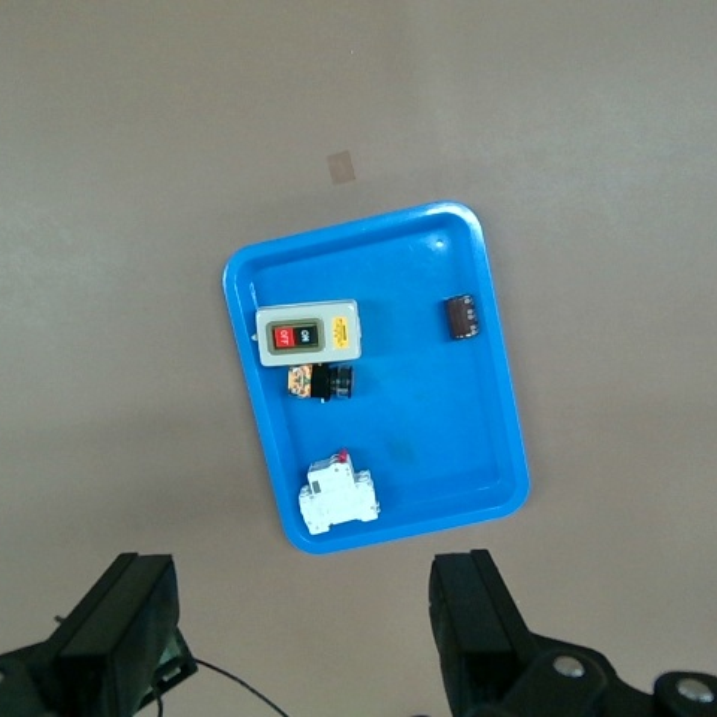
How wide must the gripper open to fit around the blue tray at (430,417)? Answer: Something like 261mm.
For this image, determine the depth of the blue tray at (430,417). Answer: That's 620mm.
